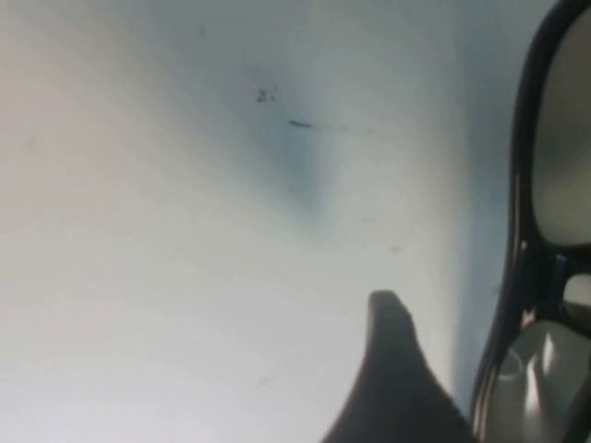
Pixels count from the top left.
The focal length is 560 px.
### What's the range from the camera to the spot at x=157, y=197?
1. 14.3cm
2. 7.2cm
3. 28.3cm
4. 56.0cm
1

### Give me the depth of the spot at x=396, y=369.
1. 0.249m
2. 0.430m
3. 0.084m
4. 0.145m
3

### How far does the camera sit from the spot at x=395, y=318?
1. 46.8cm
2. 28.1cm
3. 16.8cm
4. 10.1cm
4

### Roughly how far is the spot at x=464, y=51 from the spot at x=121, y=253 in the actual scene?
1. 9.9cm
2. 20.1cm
1

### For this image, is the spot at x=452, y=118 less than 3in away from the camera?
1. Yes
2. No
2

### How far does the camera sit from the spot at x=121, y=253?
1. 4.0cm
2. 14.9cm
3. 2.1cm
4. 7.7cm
2

